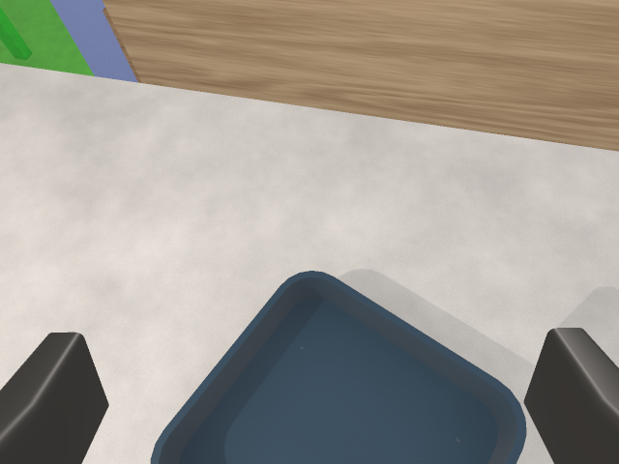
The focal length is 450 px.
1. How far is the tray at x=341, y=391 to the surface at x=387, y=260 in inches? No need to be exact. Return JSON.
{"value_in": 3}
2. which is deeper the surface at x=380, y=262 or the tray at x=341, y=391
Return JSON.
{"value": "surface at x=380, y=262"}
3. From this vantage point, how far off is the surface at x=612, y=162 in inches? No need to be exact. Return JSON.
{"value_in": 12}
